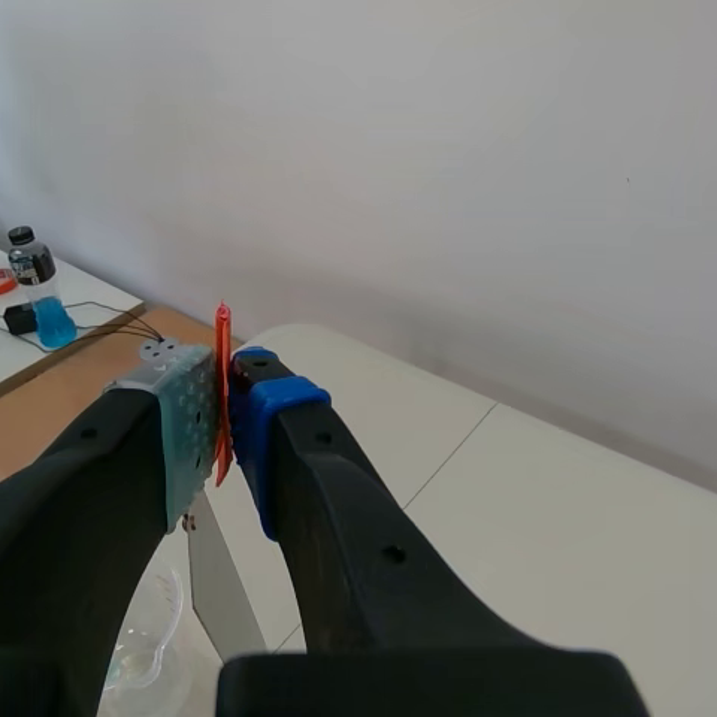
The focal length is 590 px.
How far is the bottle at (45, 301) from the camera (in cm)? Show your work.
True size ~ 22.9 cm
Opposite edges: (18, 227), (62, 346)
Size in the image = sqrt((62 - 18)**2 + (346 - 227)**2) = 127 px
Distance from the camera = focal length * true size / size in the image = 590 * 22.9 / 127 = 106.4 cm
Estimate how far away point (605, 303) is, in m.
0.587
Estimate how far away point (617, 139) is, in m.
0.505
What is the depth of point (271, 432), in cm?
10.3
